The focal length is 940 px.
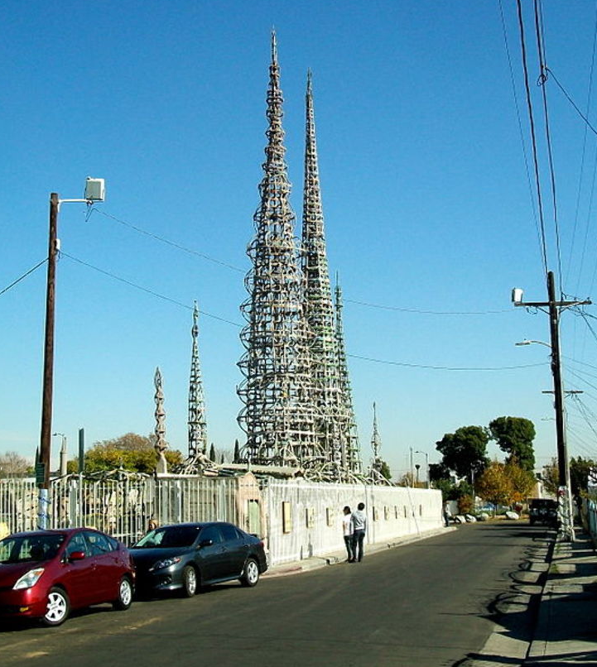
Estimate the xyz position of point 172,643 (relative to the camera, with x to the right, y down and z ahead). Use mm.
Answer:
(-1704, 4199, 12770)

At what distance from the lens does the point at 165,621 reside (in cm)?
1526

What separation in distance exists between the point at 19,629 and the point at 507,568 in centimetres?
1589

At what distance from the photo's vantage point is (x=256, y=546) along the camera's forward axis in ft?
72.5

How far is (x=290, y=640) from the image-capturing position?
12.9 metres

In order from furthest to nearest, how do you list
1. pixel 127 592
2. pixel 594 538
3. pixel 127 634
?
pixel 594 538 → pixel 127 592 → pixel 127 634

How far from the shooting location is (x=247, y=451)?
207 ft

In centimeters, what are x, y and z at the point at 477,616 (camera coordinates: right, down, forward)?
(296, 470, 1563)

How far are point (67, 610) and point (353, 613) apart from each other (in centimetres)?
471

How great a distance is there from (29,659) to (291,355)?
50398 mm

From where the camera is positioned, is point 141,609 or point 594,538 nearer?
point 141,609

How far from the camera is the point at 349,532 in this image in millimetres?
30754

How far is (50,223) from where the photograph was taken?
23420 mm

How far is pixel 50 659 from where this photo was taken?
38.4ft

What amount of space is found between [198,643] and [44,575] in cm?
338

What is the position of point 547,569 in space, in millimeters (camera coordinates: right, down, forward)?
(6758, 6410, 25589)

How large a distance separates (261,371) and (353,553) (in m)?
31.7

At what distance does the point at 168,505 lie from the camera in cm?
2753

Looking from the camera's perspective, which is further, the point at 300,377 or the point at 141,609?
the point at 300,377

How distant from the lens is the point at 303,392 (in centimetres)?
6424

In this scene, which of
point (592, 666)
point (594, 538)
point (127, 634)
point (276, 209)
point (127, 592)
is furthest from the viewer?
point (276, 209)

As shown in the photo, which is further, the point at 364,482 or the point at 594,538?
the point at 364,482

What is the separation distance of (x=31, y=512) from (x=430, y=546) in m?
21.9
